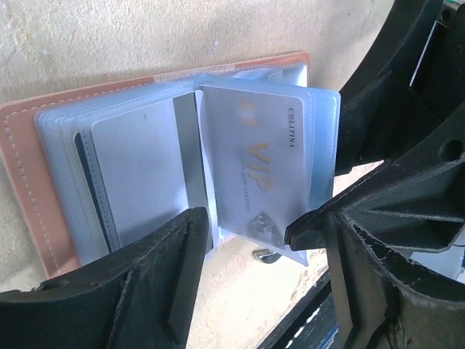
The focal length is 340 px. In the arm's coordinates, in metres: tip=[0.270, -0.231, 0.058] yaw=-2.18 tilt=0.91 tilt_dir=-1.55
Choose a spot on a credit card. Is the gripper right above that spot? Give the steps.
Credit card: at (259, 158)
Where the gripper would land: (219, 192)
Gap right in the image: about 0.009 m
Gap up in the image: about 0.021 m
Image right, in the arm's axes = (cos(yaw), sin(yaw)) = (cos(-2.18), sin(-2.18)) = (-0.572, -0.820)
Image up, in the arm's axes = (-sin(yaw), cos(yaw)) = (0.820, -0.572)
Move = gap right * image right + gap up * image up = 0.009 * (-0.572, -0.820) + 0.021 * (0.820, -0.572) = (0.012, -0.019) m
New position = tip + move = (0.270, -0.231) + (0.012, -0.019) = (0.282, -0.250) m
Length of the move = sqrt(0.012^2 + (-0.019)^2) = 0.022 m
Lined up (within 0.02 m)? 0.022 >= 0.02, so no
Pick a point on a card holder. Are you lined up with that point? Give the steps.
Card holder: at (17, 158)
Where the gripper would land: (219, 192)
Gap right in the image: about -0.073 m
Gap up in the image: about 0.032 m
Image right, in the arm's axes = (cos(yaw), sin(yaw)) = (cos(-2.18), sin(-2.18)) = (-0.572, -0.820)
Image up, in the arm's axes = (-sin(yaw), cos(yaw)) = (0.820, -0.572)
Move = gap right * image right + gap up * image up = -0.073 * (-0.572, -0.820) + 0.032 * (0.820, -0.572) = (0.068, 0.042) m
New position = tip + move = (0.270, -0.231) + (0.068, 0.042) = (0.338, -0.189) m
Length of the move = sqrt(0.068^2 + 0.042^2) = 0.080 m
Lined up (within 0.02 m)? 0.080 >= 0.02, so no
